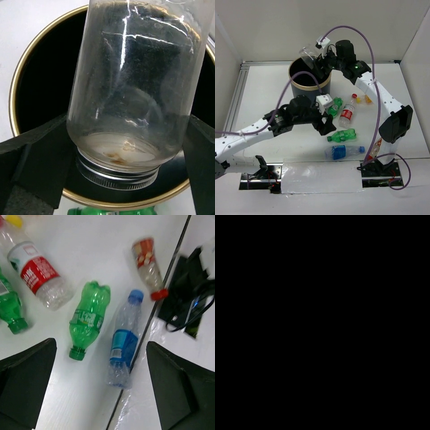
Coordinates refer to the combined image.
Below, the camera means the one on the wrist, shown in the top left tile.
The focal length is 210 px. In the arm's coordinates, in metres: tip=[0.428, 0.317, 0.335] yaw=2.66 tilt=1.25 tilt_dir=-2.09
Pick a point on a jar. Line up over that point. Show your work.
Jar: pixel (137, 63)
Going straight down, the gripper lands at: (128, 114)
Gap right in the picture ≈ 0.002 m
Gap up in the picture ≈ 0.018 m
Picture right, in the arm's axes = (cos(yaw), sin(yaw)) = (cos(2.66), sin(2.66)) = (-0.886, 0.463)
Picture up, in the arm's axes = (-sin(yaw), cos(yaw)) = (-0.463, -0.886)
Move = gap right · picture right + gap up · picture up = 0.002 · (-0.886, 0.463) + 0.018 · (-0.463, -0.886) = (-0.010, -0.015) m
Goal = tip + move = (0.428, 0.317) + (-0.010, -0.015) = (0.418, 0.302) m
Distance to move = √((-0.010)² + (-0.015)²) = 0.018 m
Already lined up (within 0.02 m)? 0.018 < 0.02, so yes
